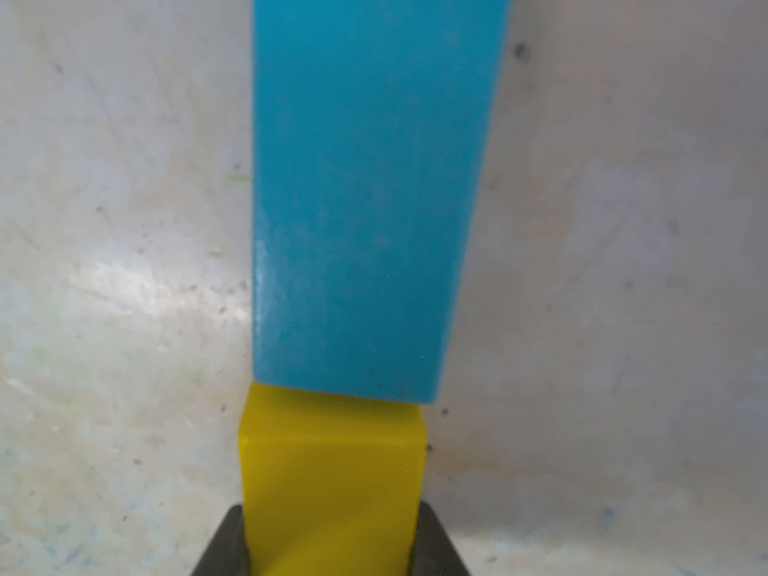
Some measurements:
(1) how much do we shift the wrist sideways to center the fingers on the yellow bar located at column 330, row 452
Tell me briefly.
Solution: I'd say 0.1 centimetres to the left.
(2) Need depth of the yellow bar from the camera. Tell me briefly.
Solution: The depth is 6.8 centimetres.
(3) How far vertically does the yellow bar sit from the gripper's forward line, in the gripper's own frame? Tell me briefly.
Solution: A correction of 3.3 centimetres up.
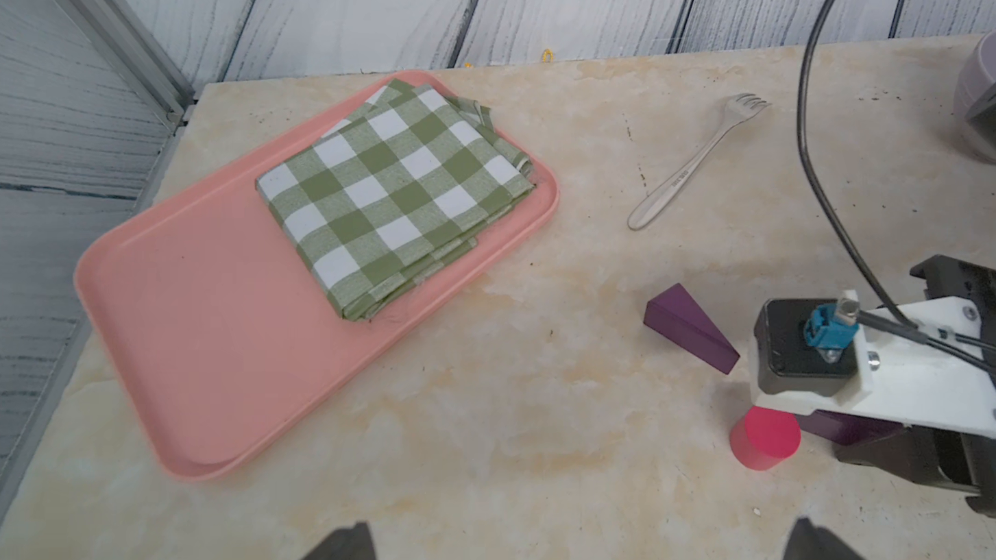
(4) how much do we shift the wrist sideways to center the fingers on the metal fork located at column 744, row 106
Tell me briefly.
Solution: I'd say 15.6 centimetres to the right.
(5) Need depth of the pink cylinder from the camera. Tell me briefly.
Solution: The depth is 24.8 centimetres.
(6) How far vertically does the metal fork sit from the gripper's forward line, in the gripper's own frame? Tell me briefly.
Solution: A correction of 3.4 centimetres up.
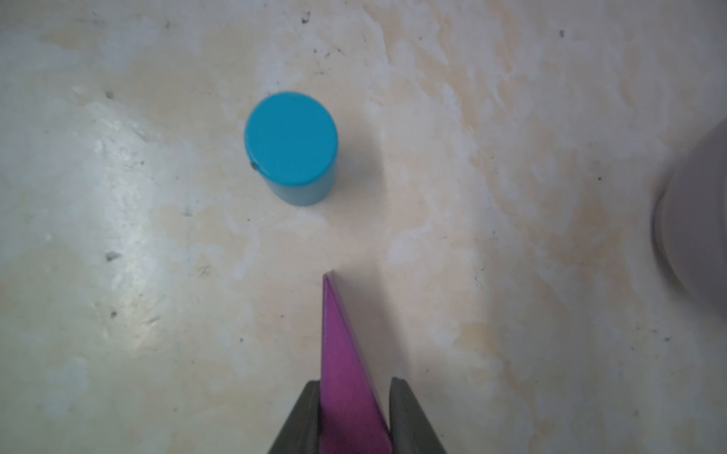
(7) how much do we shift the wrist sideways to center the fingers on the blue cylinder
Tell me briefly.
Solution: I'd say 2.3 centimetres to the left.
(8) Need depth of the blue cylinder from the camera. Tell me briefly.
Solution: The depth is 8.3 centimetres.
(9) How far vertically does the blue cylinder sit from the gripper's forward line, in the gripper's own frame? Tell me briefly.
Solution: A correction of 7.9 centimetres up.
